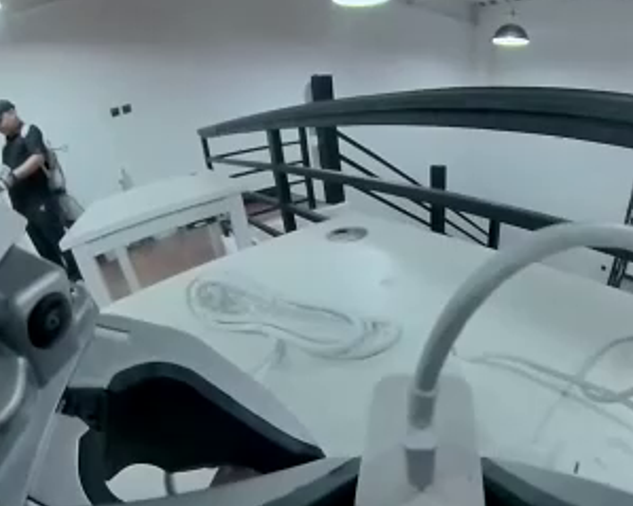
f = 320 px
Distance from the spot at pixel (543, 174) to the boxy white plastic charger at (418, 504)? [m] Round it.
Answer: distance from the boxy white plastic charger at (418, 504) to the spot at pixel (543, 174) is roughly 5.12m
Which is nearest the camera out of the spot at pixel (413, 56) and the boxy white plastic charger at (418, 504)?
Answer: For the spot at pixel (413, 56) versus the boxy white plastic charger at (418, 504), closer to the camera is the boxy white plastic charger at (418, 504).
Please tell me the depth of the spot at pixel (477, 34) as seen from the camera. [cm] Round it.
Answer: Looking through the camera, the spot at pixel (477, 34) is about 432cm away.
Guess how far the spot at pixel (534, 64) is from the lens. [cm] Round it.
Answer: The spot at pixel (534, 64) sits 365cm from the camera.
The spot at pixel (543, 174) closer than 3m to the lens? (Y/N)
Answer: N
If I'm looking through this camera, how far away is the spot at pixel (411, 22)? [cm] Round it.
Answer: The spot at pixel (411, 22) has a depth from the camera of 404cm.
